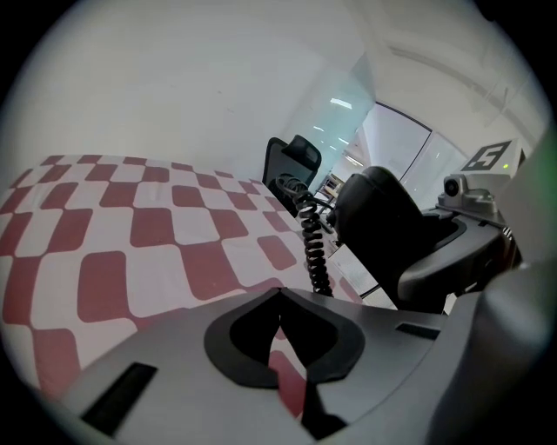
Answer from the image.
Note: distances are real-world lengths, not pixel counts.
(1) how far apart the spot at (x=208, y=122) and the spot at (x=263, y=235)
Solution: Just about 34.7 inches.
(2) How far off is the spot at (x=233, y=230) from whoever took this picture?
Solution: 9.8 inches.
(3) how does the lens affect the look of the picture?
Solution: it's a wide fisheye-style view with dark corners and a slightly soft, distorted image.
(4) Give an estimate of the distance between the spot at (x=233, y=230) and the spot at (x=384, y=222).
Solution: Roughly 9.3 inches.
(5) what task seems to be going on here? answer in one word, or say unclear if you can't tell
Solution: unclear
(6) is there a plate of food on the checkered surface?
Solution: no, there isn't
(7) How far into the scene is the spot at (x=372, y=138), counting from the camera?
Solution: The depth is 81.5 inches.
